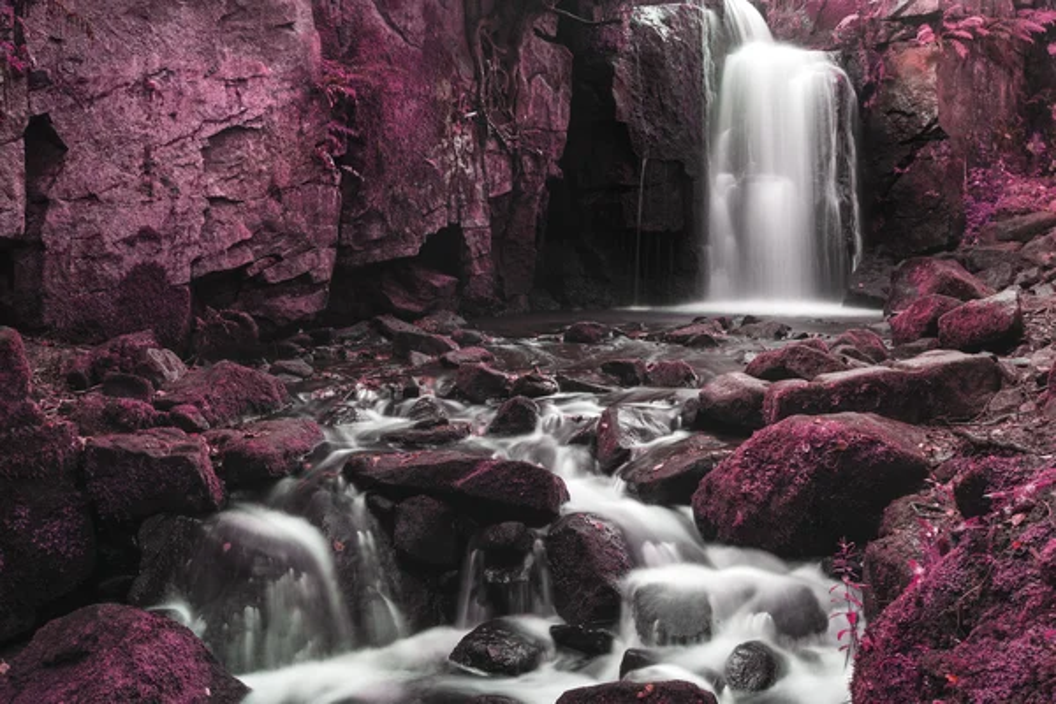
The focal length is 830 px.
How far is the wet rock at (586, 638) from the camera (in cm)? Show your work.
Endpoints: (550, 634), (613, 643)
Real size ≈ 36.8 cm
Size in the image = √((613 - 550)² + (643 - 634)²) = 64 px
Depth = focal length × real size / size in the image = 830 × 36.8 / 64 = 477.2 cm
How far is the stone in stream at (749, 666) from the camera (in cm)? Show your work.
Endpoints: (724, 666), (782, 666)
Real size ≈ 29.7 cm
Size in the image = 782 - 724 = 58 px
Depth = focal length × real size / size in the image = 830 × 29.7 / 58 = 425.0 cm
